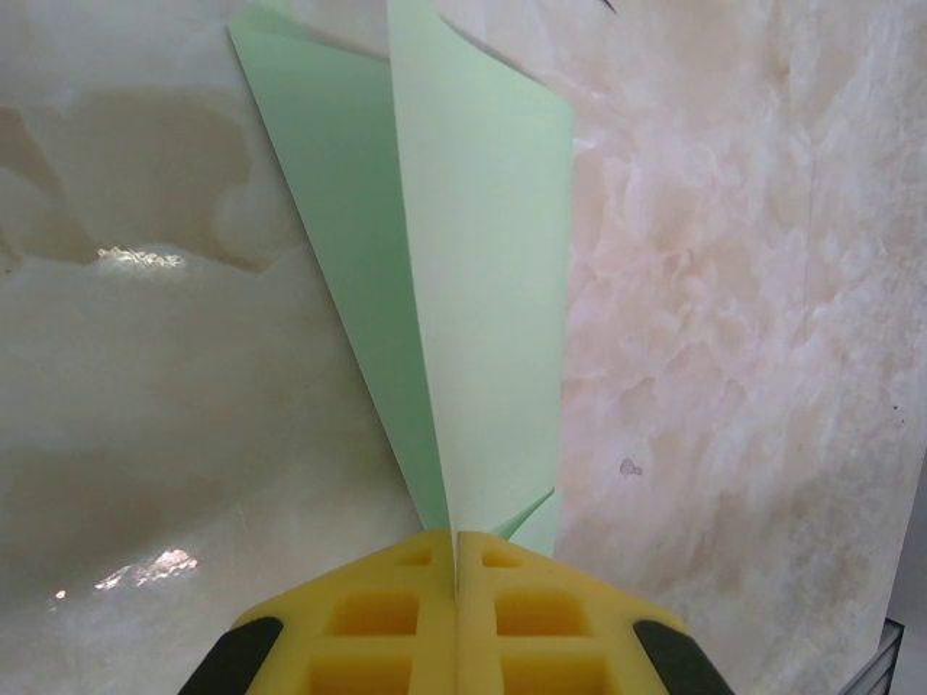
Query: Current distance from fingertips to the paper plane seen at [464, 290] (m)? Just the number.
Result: 0.061
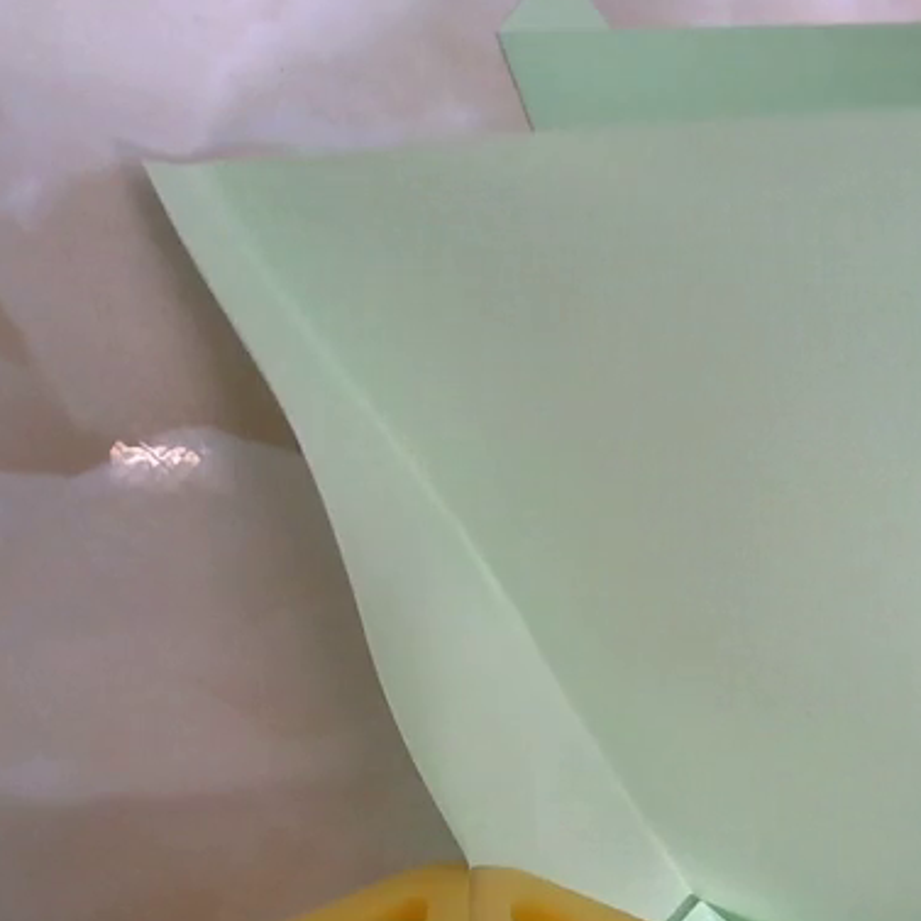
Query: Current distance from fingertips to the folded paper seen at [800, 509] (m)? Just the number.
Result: 0.055
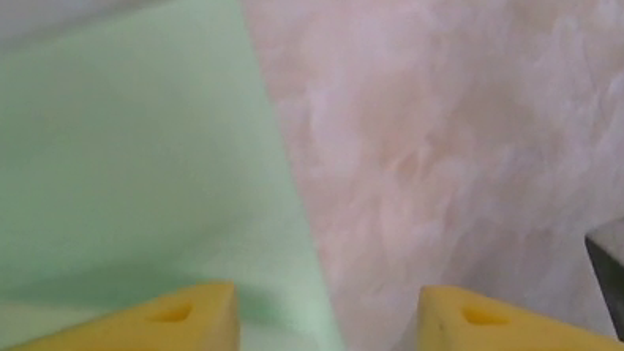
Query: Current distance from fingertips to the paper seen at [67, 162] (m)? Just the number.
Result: 0.045
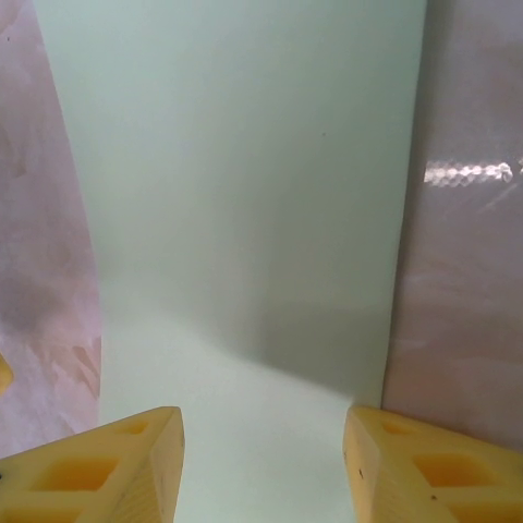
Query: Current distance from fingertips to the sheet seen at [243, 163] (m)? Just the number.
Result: 0.057
